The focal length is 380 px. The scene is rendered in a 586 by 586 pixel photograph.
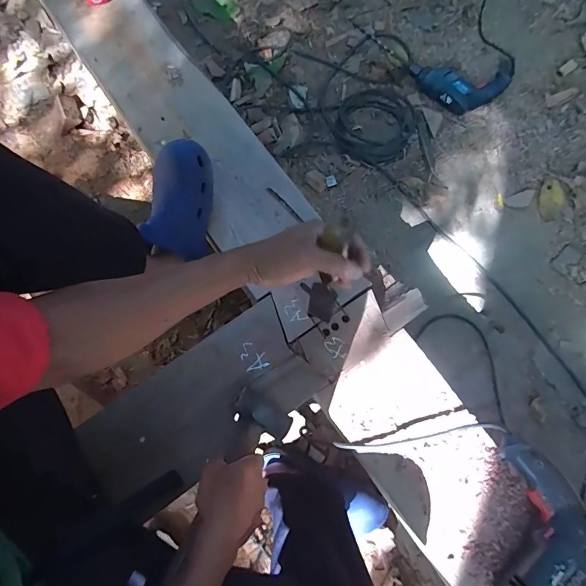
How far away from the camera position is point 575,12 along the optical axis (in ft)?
3.53

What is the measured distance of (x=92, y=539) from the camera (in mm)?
387

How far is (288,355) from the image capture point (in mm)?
590

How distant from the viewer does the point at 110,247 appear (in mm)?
505

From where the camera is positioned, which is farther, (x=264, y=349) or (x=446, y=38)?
(x=446, y=38)

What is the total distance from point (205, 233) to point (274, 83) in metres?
0.61

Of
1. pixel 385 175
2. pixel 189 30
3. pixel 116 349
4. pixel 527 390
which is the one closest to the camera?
pixel 116 349

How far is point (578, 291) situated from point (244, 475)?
0.86m

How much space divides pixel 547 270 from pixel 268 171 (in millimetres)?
701

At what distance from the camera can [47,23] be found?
3.570 ft

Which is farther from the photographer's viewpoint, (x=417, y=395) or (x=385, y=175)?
(x=385, y=175)

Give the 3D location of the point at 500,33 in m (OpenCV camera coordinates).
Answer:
(0.591, -0.738, 1.078)

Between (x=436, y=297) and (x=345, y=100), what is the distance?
1.882 ft

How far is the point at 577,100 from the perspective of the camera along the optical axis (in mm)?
1005

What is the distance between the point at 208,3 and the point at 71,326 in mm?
1116

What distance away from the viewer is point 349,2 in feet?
3.54

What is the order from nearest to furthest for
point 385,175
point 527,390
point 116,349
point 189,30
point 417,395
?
point 116,349 → point 417,395 → point 527,390 → point 385,175 → point 189,30

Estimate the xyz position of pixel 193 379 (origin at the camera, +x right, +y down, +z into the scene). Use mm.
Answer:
(-147, 128, 569)

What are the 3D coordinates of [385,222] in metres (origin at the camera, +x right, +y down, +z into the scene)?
(0.230, -0.175, 0.945)

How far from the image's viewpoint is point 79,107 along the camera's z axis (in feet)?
3.32

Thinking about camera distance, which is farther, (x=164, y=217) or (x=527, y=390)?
(x=527, y=390)

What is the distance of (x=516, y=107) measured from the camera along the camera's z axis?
3.287ft

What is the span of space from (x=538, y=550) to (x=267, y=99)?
3.438 feet
